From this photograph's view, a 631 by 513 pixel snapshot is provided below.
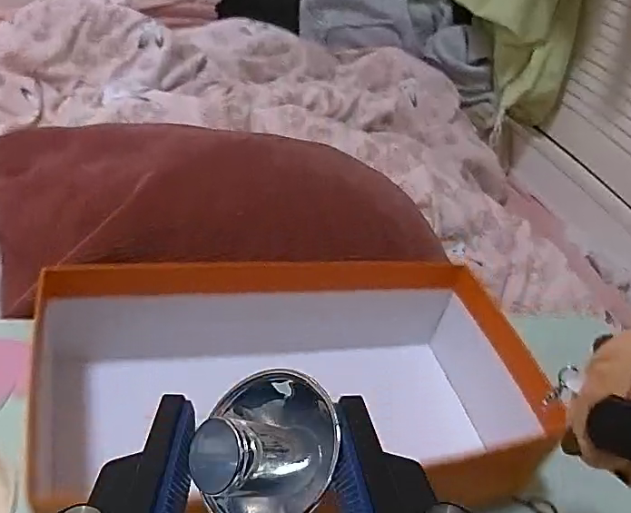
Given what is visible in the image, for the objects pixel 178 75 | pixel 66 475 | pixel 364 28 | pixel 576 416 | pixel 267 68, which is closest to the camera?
pixel 576 416

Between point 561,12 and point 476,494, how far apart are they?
0.91 meters

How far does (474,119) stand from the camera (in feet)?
3.51

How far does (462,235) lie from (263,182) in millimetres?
359

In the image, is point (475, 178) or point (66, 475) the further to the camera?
point (475, 178)

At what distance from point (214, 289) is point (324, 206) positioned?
0.385 feet

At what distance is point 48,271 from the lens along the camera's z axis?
9.59 inches

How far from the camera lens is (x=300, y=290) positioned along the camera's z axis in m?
0.30

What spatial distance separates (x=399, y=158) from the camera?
713 mm

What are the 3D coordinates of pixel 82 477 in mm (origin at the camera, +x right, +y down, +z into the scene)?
(-108, 104, 231)

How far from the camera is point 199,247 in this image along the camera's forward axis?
0.33m

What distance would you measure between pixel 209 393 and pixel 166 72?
0.65 meters

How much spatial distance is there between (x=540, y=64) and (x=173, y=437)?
98.7 centimetres

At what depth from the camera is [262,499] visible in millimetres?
102

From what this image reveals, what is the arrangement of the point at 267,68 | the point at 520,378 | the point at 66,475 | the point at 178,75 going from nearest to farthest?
the point at 66,475 < the point at 520,378 < the point at 178,75 < the point at 267,68

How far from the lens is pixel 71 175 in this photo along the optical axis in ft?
1.25

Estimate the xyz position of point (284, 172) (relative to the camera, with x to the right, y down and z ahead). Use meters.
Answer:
(-0.021, -0.057, 0.380)

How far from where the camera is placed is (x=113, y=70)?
0.79 meters

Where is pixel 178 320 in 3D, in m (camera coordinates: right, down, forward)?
(-0.072, 0.033, 0.286)

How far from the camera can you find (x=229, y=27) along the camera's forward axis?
3.316 ft

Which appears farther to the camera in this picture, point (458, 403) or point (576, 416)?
point (458, 403)

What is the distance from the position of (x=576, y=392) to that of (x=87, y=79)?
32.02 inches

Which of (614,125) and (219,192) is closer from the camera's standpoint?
(219,192)
